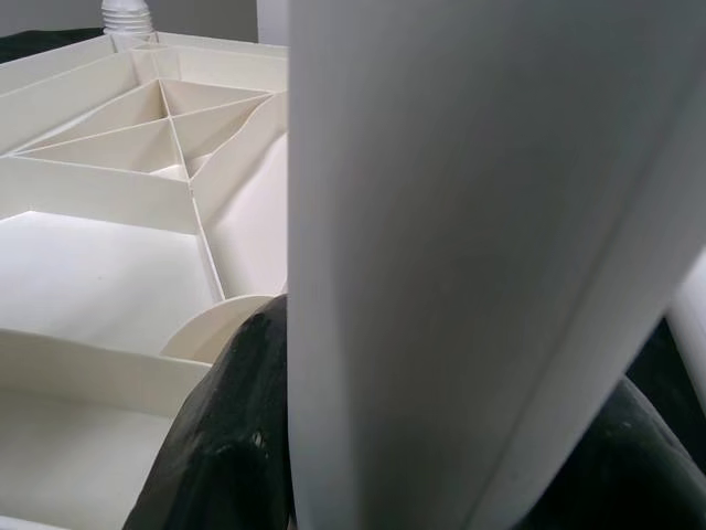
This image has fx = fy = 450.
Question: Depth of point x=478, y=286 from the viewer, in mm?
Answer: 50 mm

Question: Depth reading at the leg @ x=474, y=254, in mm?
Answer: 49 mm

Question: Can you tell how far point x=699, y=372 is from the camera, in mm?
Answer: 185 mm

